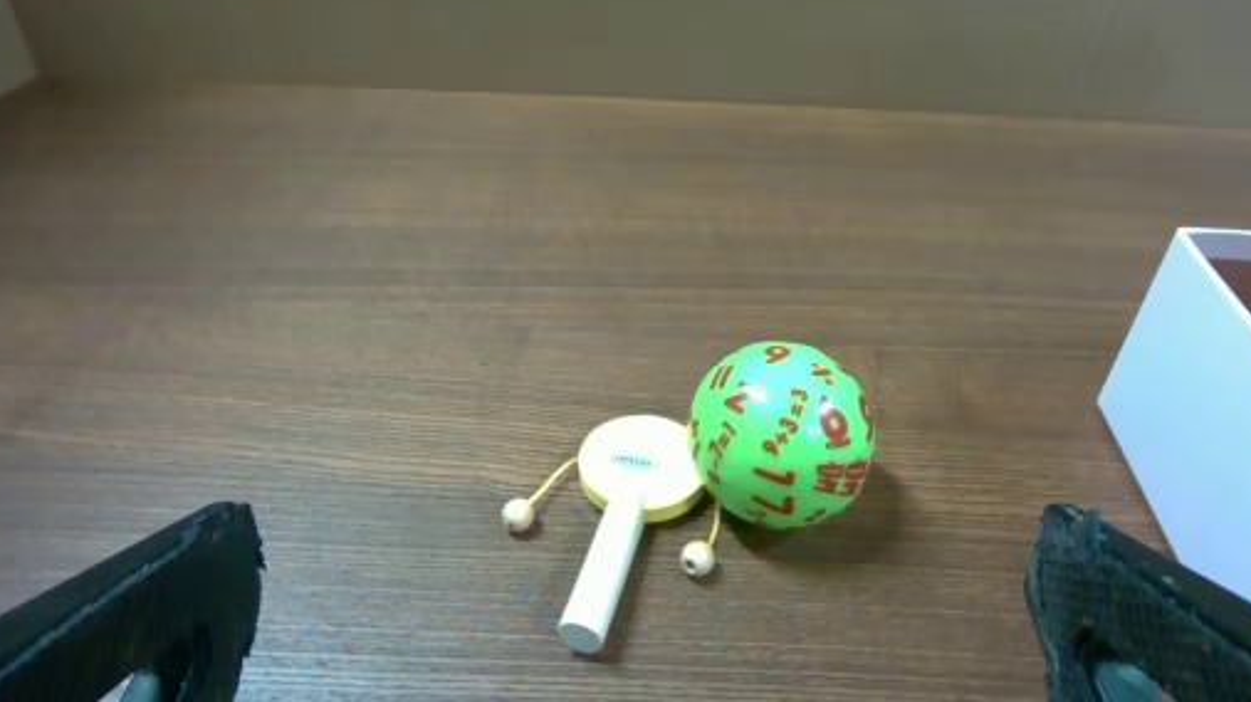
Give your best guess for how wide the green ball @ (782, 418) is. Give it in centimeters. 6.2 centimeters
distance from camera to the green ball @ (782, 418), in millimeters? 262 millimeters
